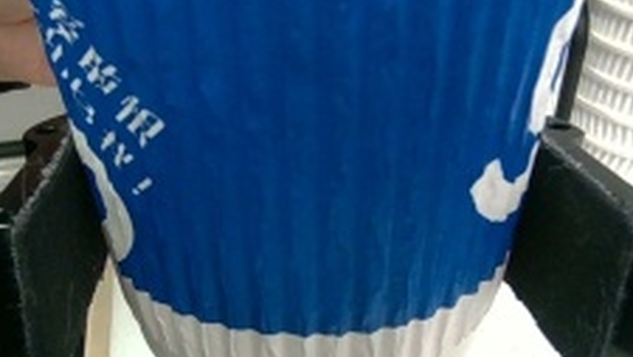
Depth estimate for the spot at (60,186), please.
In this image, the depth of the spot at (60,186) is roughly 8.2 cm.
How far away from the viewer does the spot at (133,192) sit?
The z-distance from the camera to the spot at (133,192) is 7.5 cm.
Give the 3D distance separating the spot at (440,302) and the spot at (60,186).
distance from the spot at (440,302) to the spot at (60,186) is roughly 5.5 cm
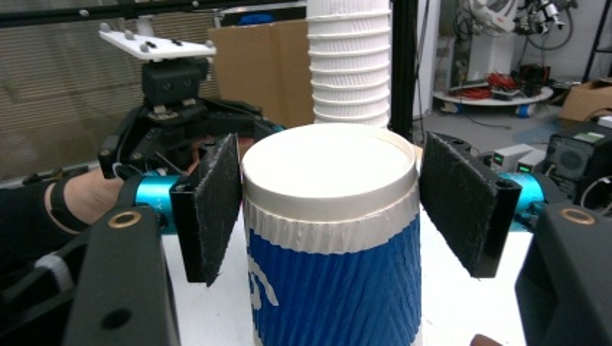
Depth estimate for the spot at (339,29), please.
In this image, the depth of the spot at (339,29) is roughly 27.4 cm.
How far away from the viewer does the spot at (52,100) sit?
The z-distance from the camera to the spot at (52,100) is 211.4 cm.
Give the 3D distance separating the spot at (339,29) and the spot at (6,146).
distance from the spot at (339,29) to the spot at (6,146) is roughly 275.4 cm
